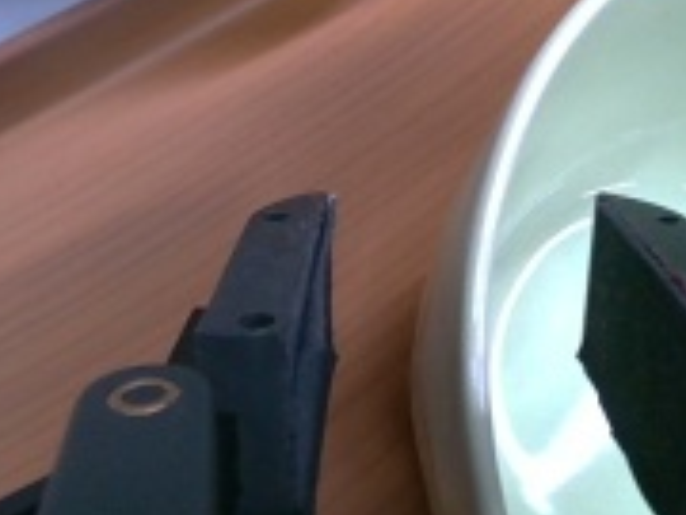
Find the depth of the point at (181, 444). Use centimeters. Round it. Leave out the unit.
6
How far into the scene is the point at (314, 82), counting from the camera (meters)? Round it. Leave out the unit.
0.15
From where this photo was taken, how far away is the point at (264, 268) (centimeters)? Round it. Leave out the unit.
8
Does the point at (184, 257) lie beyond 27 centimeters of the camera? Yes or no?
no
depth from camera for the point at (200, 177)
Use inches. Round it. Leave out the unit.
6
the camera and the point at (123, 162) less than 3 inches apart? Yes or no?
no
